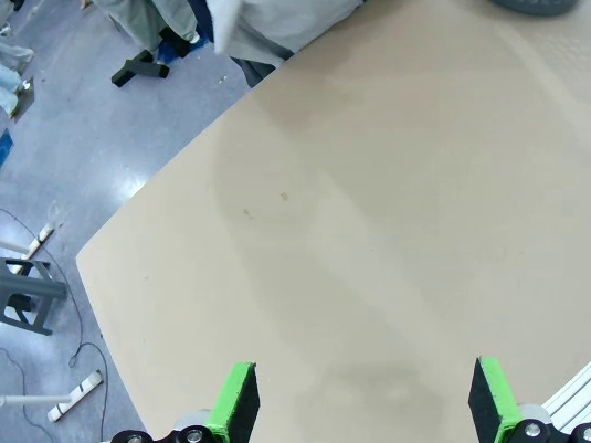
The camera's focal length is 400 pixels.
Q1. For this image, determine the depth of the stool at (20,294). I need it in feet.
A1. 5.4 feet

Q2. Please tell me the depth of the tan table at (386,213) as seen from the camera. I need it in feet.
A2. 1.6 feet

Q3. nearer the camera? point (295,383) or point (196,80)
A3. point (295,383)

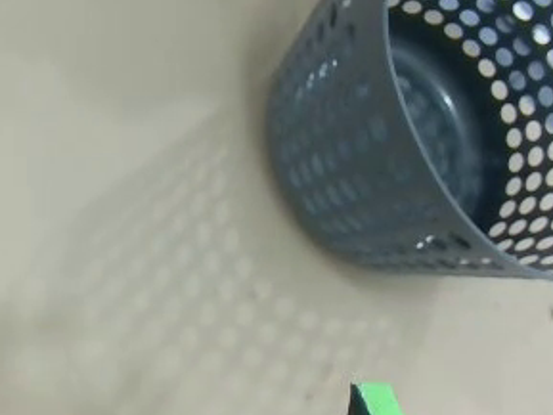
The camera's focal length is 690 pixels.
Q4. For this image, determine the depth of point (427,39). I need it in feet.
A4. 1.7 feet

Q5. Please tell me the depth of the basket at (498,90) as seen from the camera. I need it in feet.
A5. 1.7 feet

Q6. nearer the camera? point (56,356) or point (395,106)
A6. point (395,106)

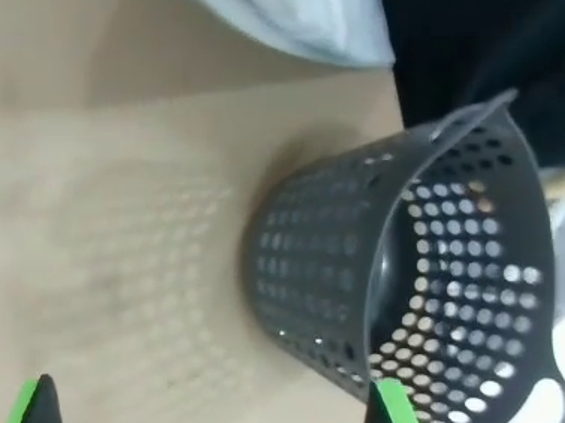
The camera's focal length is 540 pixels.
Q7. For this image, determine the depth of point (438,307). I need it in feet.
A7. 1.7 feet

Q8. Please tell me the depth of point (541,386) as seen from the camera. I need it in feet.
A8. 1.3 feet

Q9. nearer the camera? point (449,311) or point (53,250)
A9. point (53,250)

